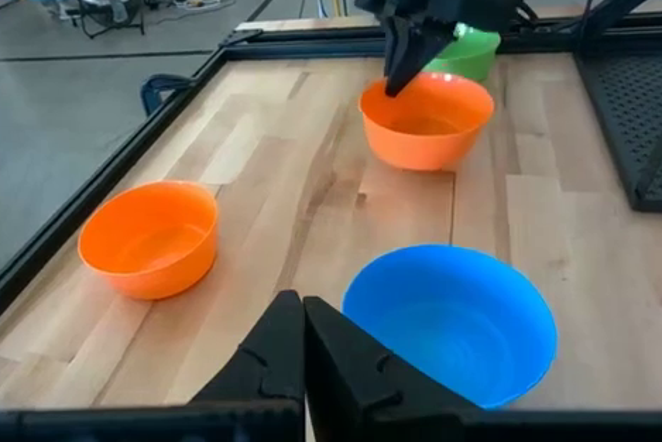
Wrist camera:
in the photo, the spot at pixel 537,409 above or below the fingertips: below
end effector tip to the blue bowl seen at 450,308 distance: 244 mm
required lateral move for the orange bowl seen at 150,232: left
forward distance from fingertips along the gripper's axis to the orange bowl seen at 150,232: 317 mm
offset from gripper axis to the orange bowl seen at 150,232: left 122 mm, then down 92 mm
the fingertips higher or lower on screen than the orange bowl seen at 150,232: lower
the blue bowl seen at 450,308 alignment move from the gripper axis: right 119 mm, then down 102 mm
